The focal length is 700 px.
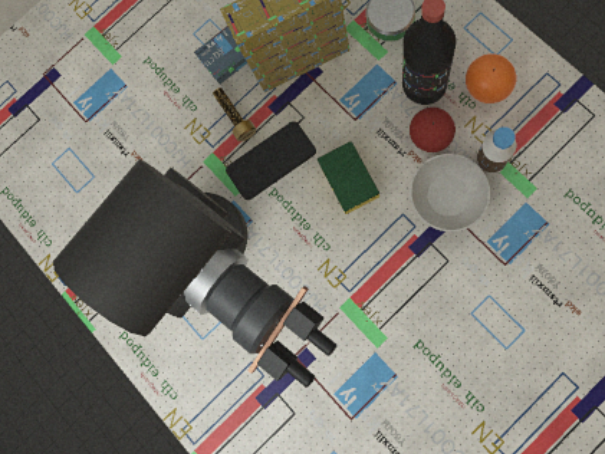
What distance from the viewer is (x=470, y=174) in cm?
111.9

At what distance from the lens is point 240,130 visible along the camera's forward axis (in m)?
1.159

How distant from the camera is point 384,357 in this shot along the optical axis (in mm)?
1118

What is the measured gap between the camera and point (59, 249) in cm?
121.3

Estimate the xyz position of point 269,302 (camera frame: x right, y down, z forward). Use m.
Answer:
(-0.036, 0.081, 0.773)

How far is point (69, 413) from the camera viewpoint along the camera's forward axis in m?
1.902

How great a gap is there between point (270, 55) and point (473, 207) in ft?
1.326

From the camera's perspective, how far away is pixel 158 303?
1.997 ft

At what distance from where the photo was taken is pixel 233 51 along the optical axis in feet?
3.905

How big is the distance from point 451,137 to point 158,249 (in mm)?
645

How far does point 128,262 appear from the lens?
584mm

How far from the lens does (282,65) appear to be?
1.124 meters

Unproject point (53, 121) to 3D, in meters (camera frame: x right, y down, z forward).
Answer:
(-0.447, -0.191, 1.247)

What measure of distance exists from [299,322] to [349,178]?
1.332ft

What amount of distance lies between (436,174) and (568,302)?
28.3cm

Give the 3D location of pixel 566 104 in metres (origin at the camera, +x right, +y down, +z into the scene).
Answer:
(0.438, -0.203, 1.130)
